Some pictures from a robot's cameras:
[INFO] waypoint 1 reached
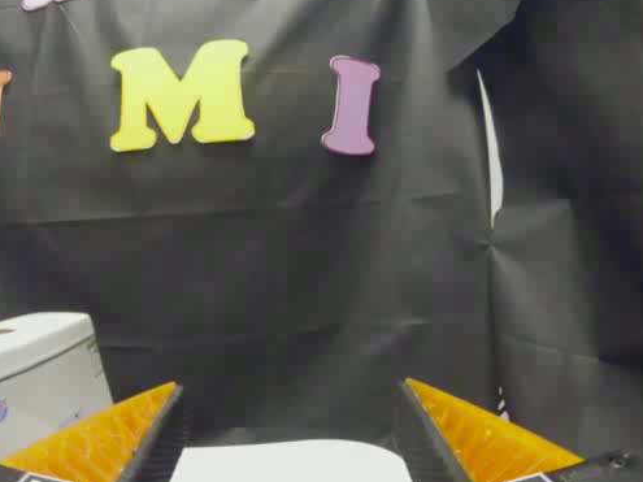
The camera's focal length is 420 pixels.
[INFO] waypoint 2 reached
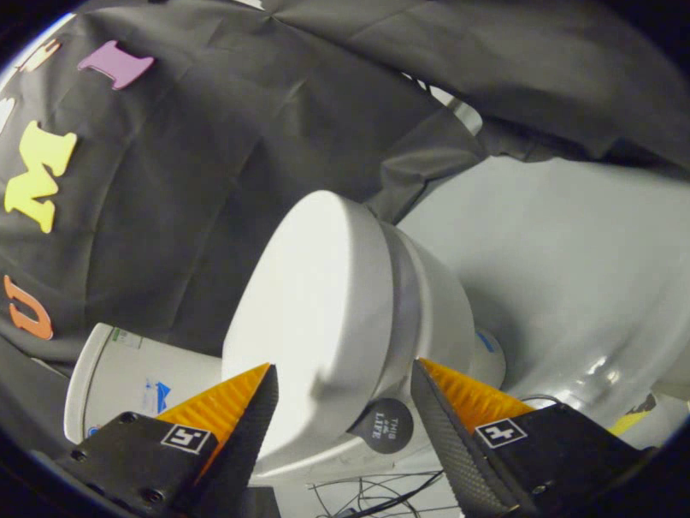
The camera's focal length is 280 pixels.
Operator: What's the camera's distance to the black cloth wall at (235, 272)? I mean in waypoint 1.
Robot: 1.14 m
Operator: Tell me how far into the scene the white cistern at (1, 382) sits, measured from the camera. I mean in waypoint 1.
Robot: 0.35 m
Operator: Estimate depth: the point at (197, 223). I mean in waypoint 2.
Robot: 0.87 m
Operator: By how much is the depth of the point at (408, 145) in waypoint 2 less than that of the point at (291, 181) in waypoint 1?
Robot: 0.21 m
